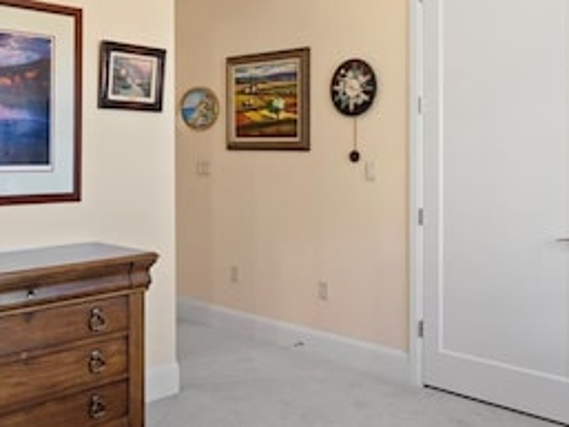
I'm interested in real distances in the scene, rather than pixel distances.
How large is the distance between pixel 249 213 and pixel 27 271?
8.22 ft

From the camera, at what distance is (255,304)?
16.2 feet

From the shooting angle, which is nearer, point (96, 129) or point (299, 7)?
point (96, 129)

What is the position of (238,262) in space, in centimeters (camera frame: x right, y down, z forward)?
(-36, 35, 505)

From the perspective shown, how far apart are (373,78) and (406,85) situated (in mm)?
239

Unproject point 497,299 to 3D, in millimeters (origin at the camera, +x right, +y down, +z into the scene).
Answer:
(1123, 446, 3740)

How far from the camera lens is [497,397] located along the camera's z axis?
3.78m

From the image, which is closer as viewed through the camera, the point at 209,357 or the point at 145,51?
the point at 145,51

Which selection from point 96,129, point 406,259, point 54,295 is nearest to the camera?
point 54,295

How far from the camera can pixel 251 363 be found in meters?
4.33

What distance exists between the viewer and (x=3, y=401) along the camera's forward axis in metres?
2.57

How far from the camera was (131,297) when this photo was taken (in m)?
2.98

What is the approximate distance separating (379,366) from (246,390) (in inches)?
34.4

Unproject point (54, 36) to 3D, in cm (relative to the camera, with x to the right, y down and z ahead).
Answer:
(-112, -86, 311)

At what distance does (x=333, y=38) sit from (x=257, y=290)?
187 cm

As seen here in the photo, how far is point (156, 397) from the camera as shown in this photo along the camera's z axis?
12.1ft

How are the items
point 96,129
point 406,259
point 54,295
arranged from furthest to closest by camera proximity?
1. point 406,259
2. point 96,129
3. point 54,295

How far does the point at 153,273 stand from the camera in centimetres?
368

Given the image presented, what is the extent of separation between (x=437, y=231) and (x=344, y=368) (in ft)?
3.54

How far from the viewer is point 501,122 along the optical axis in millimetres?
3617

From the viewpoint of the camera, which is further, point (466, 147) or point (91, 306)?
point (466, 147)

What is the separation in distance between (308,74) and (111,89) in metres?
1.53

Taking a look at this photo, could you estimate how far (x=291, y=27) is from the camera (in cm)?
452
